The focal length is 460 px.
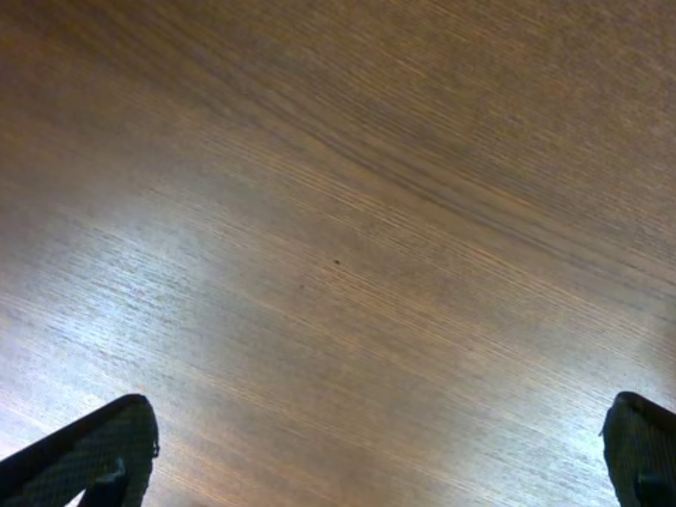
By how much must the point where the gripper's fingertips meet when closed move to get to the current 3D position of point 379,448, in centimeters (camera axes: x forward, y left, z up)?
(22.6, -2.1, -10.4)

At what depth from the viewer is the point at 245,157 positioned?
0.272 m

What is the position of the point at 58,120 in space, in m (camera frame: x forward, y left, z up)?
(0.292, 0.167, 0.080)

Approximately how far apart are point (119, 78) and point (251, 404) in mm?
226

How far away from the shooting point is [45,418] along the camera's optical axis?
0.386m

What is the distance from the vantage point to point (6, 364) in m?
0.374

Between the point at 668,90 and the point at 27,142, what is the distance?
36.6cm

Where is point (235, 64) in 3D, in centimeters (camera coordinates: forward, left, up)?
(25.5, 5.5, 10.3)

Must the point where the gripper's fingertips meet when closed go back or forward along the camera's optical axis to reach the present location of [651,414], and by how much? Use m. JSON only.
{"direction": "back", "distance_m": 0.019}

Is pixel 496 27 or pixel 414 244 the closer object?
pixel 496 27

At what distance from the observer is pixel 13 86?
0.958 feet

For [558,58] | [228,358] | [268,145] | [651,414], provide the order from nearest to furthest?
[651,414]
[558,58]
[268,145]
[228,358]

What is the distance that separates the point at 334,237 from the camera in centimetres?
27.5

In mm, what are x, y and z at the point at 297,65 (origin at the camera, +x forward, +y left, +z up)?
(247, 21, 100)

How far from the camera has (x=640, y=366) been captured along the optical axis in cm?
25.6

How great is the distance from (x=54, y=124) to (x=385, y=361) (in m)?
0.250

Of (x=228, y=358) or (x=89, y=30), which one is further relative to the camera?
(x=228, y=358)

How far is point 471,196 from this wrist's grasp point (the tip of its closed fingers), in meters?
0.179

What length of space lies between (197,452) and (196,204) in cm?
19.8

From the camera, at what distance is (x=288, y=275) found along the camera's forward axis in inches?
11.45

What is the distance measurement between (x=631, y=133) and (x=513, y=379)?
159mm

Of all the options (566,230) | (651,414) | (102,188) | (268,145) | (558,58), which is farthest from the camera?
(102,188)

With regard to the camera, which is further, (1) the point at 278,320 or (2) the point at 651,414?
(1) the point at 278,320

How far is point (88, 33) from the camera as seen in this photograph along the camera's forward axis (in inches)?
10.62

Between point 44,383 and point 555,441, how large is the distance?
0.378m

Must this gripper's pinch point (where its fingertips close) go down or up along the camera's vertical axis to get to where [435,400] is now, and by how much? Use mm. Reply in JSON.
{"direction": "down", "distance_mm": 63}

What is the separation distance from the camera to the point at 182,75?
265mm
